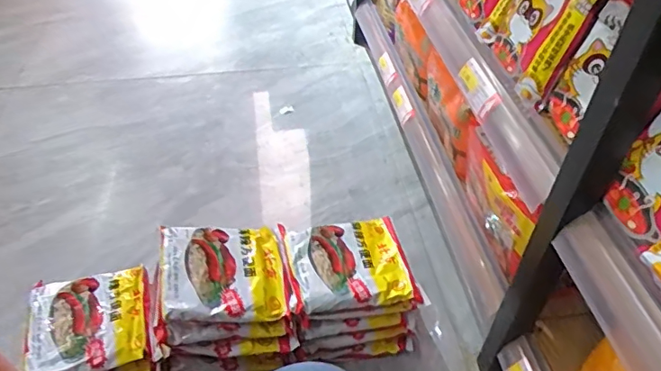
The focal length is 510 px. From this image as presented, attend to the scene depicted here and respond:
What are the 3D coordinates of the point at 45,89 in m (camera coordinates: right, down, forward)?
(-0.680, -0.229, 1.221)

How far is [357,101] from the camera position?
1129 mm

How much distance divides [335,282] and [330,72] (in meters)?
0.76

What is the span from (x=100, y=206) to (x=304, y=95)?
0.49 metres

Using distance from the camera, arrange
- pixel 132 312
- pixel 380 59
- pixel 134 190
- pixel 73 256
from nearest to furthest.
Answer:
pixel 132 312 < pixel 73 256 < pixel 134 190 < pixel 380 59

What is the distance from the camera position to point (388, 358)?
0.70 metres

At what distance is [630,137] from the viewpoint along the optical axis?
1.282ft

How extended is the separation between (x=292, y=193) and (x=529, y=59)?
500mm

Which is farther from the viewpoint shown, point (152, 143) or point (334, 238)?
point (152, 143)

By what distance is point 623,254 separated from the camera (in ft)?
1.33

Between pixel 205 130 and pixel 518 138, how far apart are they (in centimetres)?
68.8

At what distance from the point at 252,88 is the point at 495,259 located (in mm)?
736

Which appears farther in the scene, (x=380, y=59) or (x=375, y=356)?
(x=380, y=59)

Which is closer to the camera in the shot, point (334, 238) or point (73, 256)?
point (334, 238)

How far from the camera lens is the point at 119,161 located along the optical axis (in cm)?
101.3

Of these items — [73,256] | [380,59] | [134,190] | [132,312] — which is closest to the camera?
[132,312]

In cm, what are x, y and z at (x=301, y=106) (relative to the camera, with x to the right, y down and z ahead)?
(-6.5, -17.5, 113.7)

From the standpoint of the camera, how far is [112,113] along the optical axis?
1.12 meters

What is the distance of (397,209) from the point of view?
2.940ft

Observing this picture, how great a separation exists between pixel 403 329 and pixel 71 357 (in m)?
0.41

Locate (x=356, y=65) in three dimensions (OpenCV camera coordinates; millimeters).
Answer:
(64, -298, 1268)

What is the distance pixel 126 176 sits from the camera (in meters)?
0.99

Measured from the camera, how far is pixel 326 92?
117.6cm
